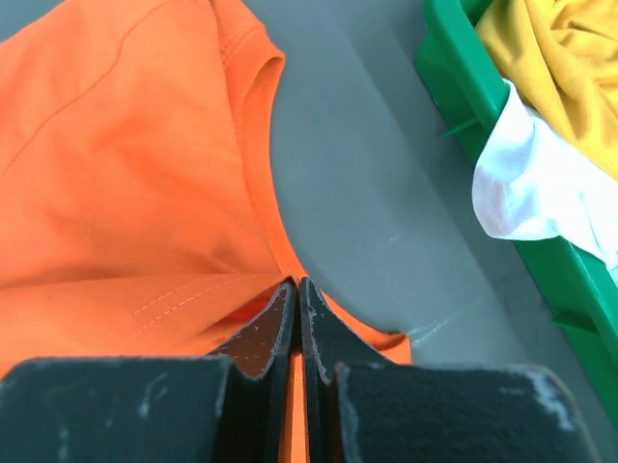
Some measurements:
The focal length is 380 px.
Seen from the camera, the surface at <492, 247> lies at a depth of 8.9 inches.
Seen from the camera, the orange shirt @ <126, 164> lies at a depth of 7.4 inches.
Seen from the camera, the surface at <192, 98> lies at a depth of 7.1 inches.
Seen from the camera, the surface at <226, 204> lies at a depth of 7.4 inches.
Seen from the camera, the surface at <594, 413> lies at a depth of 9.2 inches.
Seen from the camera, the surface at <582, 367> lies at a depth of 9.2 inches.
